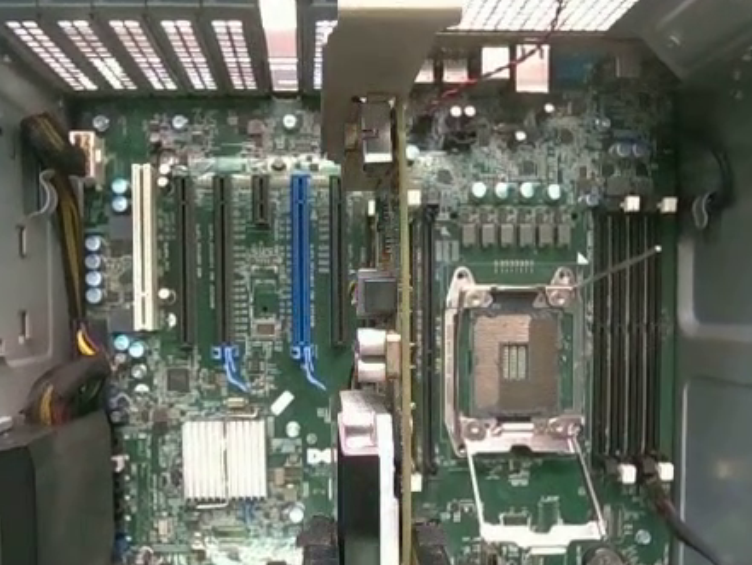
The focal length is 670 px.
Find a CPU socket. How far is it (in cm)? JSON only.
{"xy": [514, 386], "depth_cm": 36.5}
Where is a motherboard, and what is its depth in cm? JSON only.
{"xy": [232, 246], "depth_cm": 35.8}
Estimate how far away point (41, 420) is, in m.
0.292
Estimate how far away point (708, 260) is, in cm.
34.5
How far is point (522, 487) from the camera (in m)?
0.369
